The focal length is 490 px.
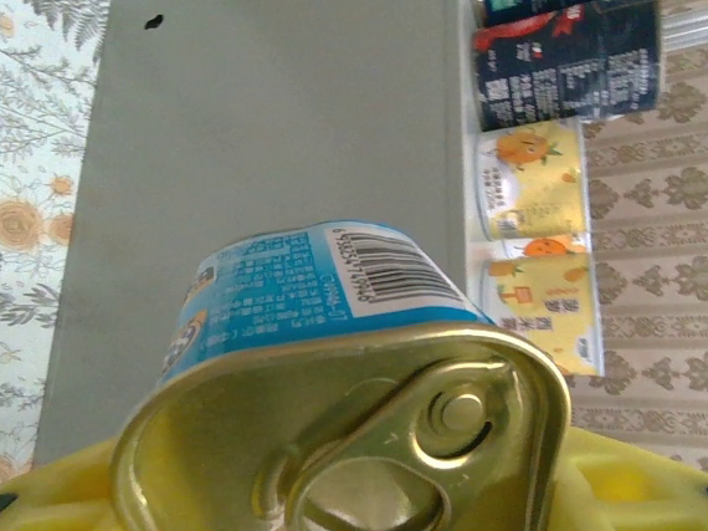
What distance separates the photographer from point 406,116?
0.296 m

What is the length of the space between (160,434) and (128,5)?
1.707ft

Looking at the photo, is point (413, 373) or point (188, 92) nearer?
point (413, 373)

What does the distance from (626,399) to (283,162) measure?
69.0 cm

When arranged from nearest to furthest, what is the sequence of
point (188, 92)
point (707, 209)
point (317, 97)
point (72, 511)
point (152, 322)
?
point (72, 511) < point (317, 97) < point (152, 322) < point (188, 92) < point (707, 209)

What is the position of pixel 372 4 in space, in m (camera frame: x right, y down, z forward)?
(0.012, -0.178, 0.326)

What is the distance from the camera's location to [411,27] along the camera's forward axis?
308 mm

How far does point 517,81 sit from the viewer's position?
303 mm

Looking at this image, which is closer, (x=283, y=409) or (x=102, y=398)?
(x=283, y=409)

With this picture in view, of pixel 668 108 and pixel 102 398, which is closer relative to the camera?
pixel 102 398

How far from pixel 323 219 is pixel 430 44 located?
0.421 ft

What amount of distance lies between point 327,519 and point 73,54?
1.645 feet

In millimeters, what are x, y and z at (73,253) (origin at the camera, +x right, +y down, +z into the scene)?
(-243, -11, 415)

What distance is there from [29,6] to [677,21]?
873mm

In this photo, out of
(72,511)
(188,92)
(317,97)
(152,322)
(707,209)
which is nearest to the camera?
(72,511)

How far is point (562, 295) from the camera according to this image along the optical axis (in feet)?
0.898

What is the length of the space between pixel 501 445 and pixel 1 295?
42.1cm

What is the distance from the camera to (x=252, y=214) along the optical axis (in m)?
0.334

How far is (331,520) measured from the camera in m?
0.070

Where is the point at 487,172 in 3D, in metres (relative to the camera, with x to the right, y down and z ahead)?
(0.083, -0.058, 0.299)

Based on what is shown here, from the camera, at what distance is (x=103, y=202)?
0.411m

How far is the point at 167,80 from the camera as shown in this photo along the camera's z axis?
1.338ft

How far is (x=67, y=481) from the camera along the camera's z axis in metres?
0.068
